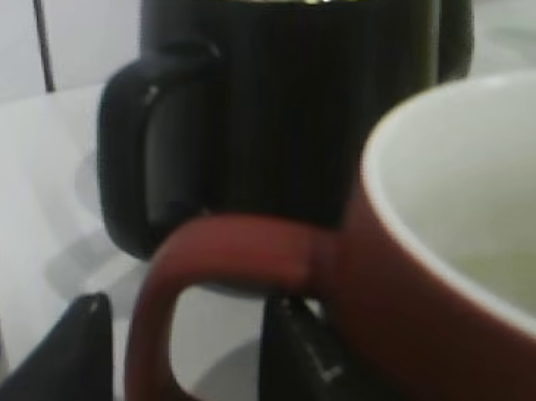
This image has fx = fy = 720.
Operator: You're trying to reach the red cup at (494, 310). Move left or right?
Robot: right
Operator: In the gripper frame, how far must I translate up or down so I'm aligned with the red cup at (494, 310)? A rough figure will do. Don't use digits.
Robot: up three centimetres
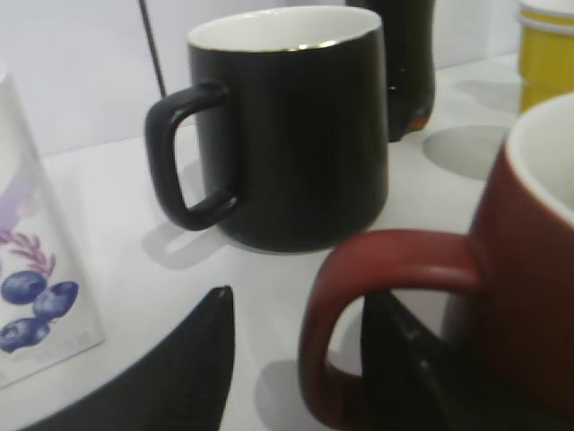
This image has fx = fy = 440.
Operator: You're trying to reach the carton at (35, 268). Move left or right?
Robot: left
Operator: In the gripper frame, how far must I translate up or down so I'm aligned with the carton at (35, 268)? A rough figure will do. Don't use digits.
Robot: up one centimetre
